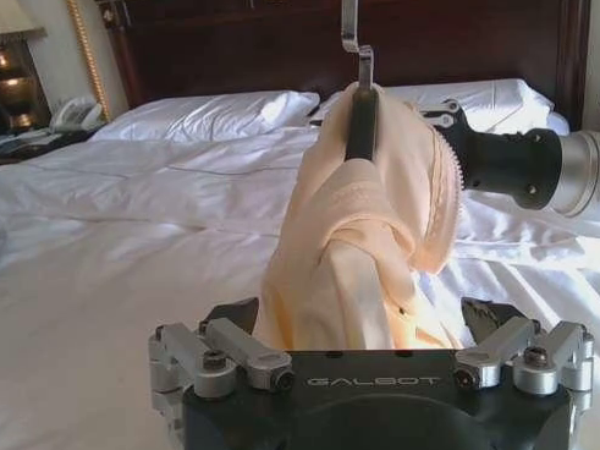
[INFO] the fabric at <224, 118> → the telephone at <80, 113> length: 0.89 metres
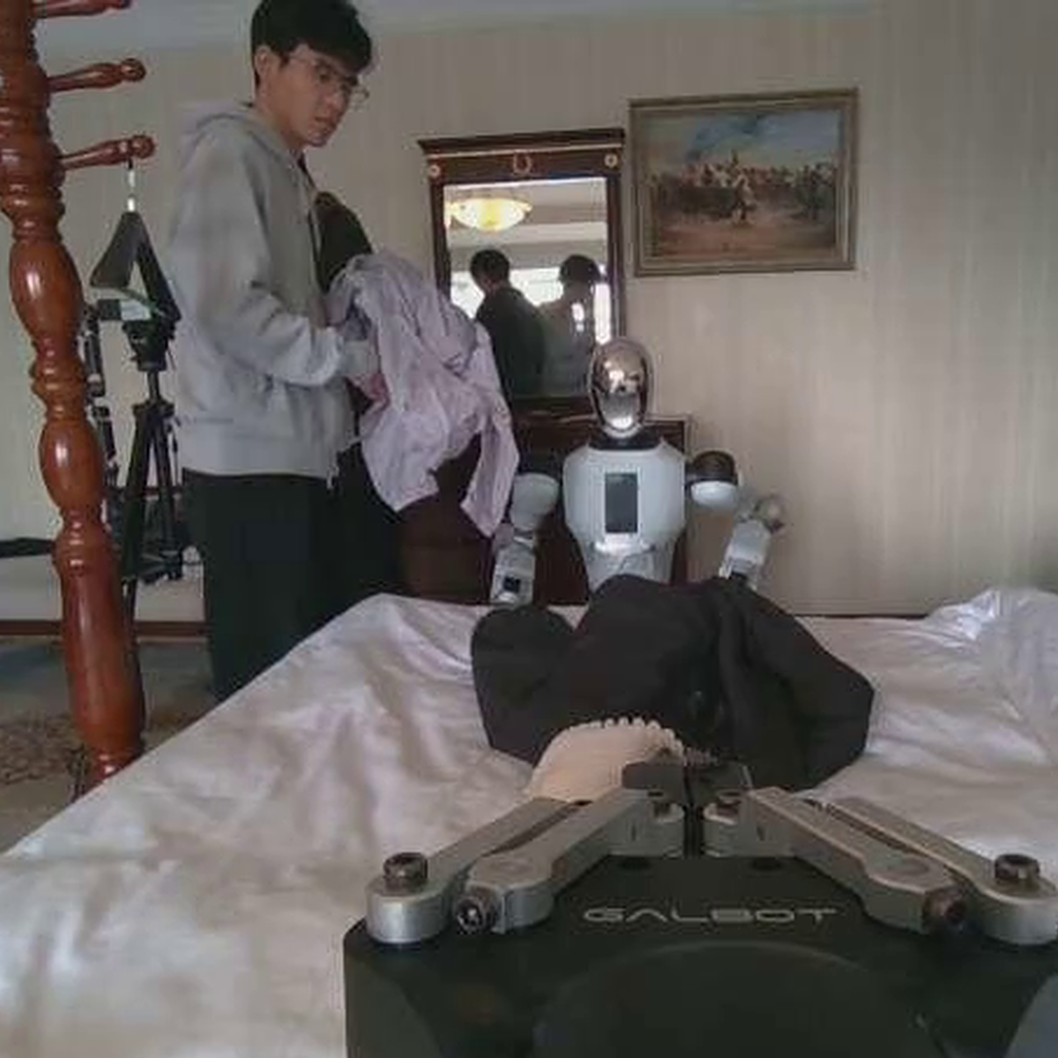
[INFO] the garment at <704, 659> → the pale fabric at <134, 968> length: 0.70 metres
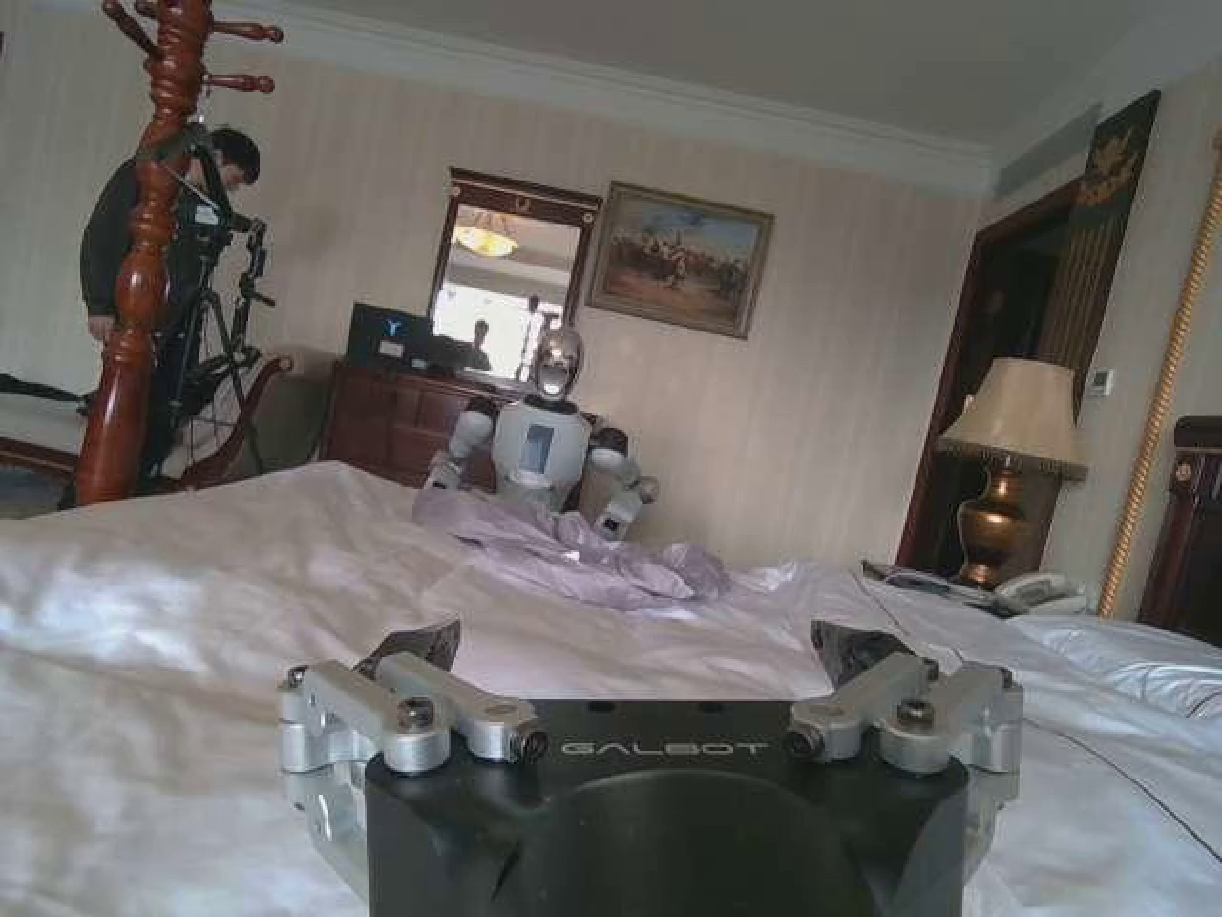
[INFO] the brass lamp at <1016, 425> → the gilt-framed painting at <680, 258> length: 1.86 metres
